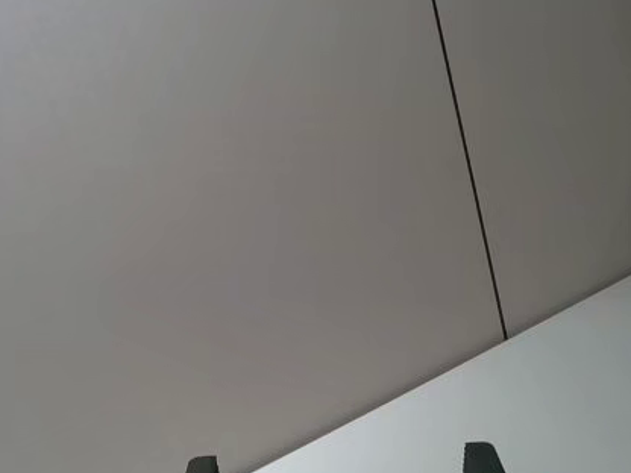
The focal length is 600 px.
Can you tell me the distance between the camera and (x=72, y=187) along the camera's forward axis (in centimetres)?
47.0

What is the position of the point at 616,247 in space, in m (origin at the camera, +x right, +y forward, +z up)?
(0.366, 0.728, -0.014)

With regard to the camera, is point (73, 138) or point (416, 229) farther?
point (416, 229)

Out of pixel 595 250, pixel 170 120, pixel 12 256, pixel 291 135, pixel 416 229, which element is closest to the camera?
pixel 12 256

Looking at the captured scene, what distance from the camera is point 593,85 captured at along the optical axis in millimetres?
675

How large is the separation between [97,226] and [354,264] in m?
0.237

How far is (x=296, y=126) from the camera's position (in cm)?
54.0

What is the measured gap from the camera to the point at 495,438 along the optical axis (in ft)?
1.696

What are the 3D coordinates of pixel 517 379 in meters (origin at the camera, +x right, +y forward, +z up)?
(0.202, 0.593, -0.144)

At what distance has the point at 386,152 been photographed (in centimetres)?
57.9

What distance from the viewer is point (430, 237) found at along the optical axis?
2.002 feet

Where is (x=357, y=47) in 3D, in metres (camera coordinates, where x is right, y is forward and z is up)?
(0.038, 0.555, 0.172)

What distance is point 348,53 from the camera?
1.811 ft

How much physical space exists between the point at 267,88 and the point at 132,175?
13.8cm

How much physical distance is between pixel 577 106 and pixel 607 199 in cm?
12.1

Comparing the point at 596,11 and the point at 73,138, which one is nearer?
the point at 73,138

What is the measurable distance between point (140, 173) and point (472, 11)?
35.9 cm

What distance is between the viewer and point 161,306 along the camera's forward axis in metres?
0.506

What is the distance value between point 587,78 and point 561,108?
48 millimetres

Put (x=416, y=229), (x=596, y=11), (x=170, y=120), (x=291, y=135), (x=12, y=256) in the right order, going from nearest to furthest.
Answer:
(x=12, y=256) → (x=170, y=120) → (x=291, y=135) → (x=416, y=229) → (x=596, y=11)

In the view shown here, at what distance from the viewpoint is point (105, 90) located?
473 millimetres

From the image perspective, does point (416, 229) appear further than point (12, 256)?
Yes

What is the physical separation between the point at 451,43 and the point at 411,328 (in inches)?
11.27
